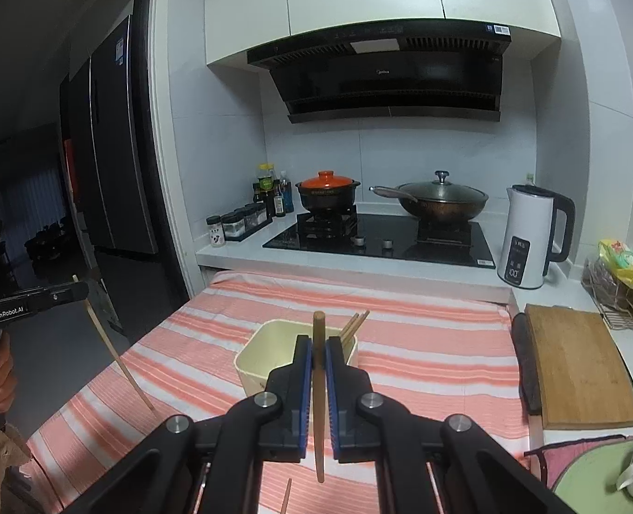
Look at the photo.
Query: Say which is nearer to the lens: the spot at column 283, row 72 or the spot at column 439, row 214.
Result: the spot at column 439, row 214
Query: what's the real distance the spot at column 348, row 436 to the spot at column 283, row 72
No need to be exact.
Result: 1.22 m
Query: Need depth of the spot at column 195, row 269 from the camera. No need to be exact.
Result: 1.04 m
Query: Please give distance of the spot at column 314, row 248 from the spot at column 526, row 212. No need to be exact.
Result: 0.63 m
